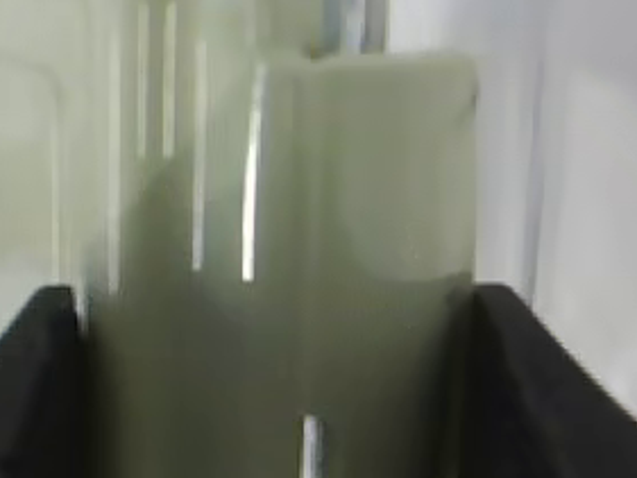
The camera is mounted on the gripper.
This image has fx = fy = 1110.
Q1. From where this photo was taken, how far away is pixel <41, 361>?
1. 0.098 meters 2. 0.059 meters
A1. 1

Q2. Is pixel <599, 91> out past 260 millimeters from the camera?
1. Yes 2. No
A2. 2

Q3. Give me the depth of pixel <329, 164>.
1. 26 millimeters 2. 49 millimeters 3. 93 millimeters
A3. 3

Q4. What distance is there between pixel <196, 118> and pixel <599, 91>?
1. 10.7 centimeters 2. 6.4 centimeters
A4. 1

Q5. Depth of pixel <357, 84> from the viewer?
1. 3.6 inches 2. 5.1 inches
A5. 1

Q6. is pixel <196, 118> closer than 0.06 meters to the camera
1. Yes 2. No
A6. 2

